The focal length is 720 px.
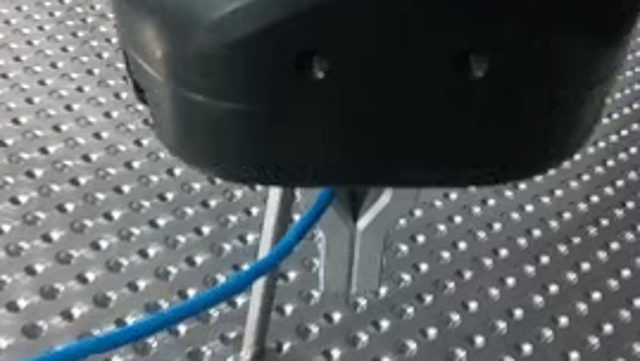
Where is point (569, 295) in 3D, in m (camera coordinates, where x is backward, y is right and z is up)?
(-0.328, 0.113, -0.052)

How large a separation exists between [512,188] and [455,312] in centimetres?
10.9

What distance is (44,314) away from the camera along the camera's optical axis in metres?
0.263

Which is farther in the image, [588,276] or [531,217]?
[531,217]

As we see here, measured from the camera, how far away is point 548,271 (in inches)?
13.36

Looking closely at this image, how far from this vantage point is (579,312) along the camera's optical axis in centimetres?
32.5

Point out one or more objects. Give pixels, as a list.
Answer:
- thin upright post (260, 293)

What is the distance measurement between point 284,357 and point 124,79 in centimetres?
21.3

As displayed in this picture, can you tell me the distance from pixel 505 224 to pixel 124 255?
7.34 inches

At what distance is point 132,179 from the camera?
1.110ft

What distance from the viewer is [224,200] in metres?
0.338

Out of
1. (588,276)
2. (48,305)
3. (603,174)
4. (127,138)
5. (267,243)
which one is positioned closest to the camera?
(267,243)

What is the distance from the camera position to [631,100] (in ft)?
1.659

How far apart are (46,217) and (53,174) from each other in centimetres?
3.0

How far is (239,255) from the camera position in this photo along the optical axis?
1.015ft

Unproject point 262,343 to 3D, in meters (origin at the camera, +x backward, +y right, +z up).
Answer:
(-0.252, -0.020, -0.058)

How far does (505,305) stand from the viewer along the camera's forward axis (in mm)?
316

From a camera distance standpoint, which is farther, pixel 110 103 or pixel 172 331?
pixel 110 103
